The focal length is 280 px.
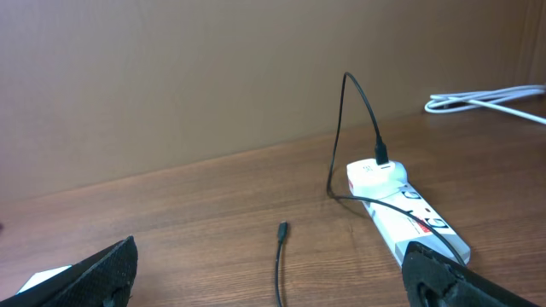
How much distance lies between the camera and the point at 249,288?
0.303 metres

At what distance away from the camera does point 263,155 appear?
598 millimetres

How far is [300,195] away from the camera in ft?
1.419

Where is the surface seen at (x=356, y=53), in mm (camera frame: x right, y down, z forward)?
(169, -196, 544)

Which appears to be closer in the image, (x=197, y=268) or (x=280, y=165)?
(x=197, y=268)

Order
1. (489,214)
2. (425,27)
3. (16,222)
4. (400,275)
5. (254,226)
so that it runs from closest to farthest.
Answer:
(400,275) → (489,214) → (254,226) → (425,27) → (16,222)

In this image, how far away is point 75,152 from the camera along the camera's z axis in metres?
0.651

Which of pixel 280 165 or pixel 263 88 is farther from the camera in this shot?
pixel 263 88

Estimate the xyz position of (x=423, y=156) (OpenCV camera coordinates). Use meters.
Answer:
(0.248, 0.006, 0.445)

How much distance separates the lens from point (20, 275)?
1.398 ft

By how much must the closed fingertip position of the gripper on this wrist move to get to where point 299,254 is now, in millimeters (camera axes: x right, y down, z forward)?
(35, 86, 233)

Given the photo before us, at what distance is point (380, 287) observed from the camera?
26.6 centimetres

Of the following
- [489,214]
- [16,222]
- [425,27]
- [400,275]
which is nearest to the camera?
[400,275]

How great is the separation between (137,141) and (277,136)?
0.323 meters

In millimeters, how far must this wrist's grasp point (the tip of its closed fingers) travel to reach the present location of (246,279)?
247

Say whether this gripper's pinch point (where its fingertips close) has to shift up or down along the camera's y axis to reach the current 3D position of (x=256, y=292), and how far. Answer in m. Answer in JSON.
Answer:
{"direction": "down", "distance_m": 0.115}

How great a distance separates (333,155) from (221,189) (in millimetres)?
217

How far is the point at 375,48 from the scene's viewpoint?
0.539 meters

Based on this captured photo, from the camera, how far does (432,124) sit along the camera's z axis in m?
0.534

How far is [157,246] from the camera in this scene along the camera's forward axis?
1.342ft

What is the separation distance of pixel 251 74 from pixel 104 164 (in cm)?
41.9

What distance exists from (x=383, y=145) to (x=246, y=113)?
1.087 ft

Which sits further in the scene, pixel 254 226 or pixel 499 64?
pixel 499 64

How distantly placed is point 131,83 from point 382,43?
51.5cm

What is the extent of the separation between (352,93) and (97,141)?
585 mm

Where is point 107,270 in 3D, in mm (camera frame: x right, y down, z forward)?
(-46, 34, 78)

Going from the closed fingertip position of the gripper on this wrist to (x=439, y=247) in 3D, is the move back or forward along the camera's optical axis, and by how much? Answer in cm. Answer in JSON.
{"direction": "forward", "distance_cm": 16.8}
